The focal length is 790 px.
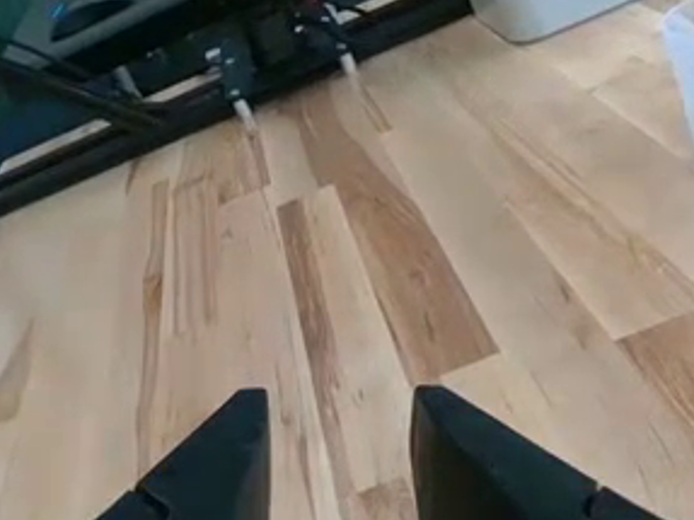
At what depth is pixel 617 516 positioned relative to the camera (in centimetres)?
7.0

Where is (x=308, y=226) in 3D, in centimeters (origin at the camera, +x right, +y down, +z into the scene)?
(-2.7, -2.2, 52.3)

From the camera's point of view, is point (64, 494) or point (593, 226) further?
point (593, 226)

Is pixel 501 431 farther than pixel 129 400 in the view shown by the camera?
No

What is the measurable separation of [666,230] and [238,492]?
362 mm

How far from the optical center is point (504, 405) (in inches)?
13.25

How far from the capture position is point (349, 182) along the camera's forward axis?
554mm

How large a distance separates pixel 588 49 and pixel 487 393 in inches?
13.60

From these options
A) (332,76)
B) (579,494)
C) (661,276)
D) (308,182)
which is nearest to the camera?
(579,494)

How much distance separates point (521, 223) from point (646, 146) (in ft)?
0.290

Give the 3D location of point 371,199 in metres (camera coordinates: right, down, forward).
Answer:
(0.015, -0.040, 0.525)

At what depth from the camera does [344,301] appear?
438 millimetres

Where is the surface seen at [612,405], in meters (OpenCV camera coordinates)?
(0.104, 0.057, 0.318)

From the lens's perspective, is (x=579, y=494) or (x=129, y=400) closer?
(x=579, y=494)

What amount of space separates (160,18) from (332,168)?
0.593 meters

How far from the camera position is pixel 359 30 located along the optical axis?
768 millimetres

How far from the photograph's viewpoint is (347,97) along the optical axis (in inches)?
26.97

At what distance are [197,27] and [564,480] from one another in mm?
1080

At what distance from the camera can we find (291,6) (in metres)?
0.737

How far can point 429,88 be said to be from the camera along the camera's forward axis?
64.2 centimetres

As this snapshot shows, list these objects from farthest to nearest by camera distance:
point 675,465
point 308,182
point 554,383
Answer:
1. point 308,182
2. point 554,383
3. point 675,465

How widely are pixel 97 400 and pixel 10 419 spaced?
0.063m

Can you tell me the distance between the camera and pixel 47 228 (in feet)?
2.264
